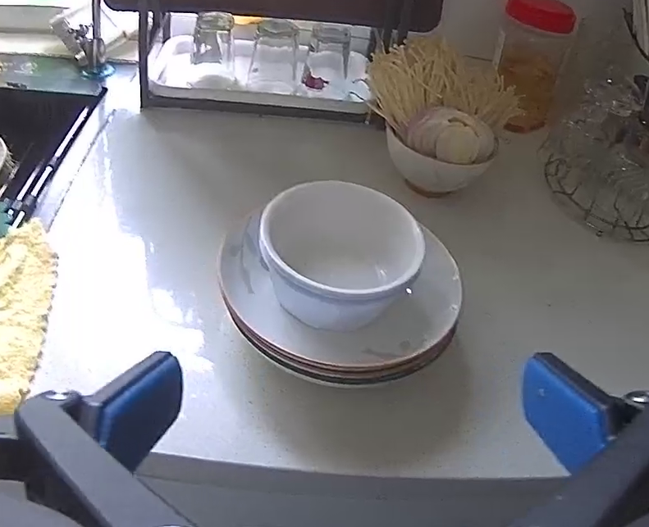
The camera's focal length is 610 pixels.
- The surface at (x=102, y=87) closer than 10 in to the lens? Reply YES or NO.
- NO.
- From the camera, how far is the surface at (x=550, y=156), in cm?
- 72.7 cm.
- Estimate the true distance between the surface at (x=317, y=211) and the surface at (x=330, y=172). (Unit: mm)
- 167 mm.
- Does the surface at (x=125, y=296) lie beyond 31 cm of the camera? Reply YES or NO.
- YES.
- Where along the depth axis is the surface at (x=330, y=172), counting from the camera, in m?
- 0.643 m.
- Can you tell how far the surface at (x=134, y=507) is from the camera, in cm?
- 6.7 cm.
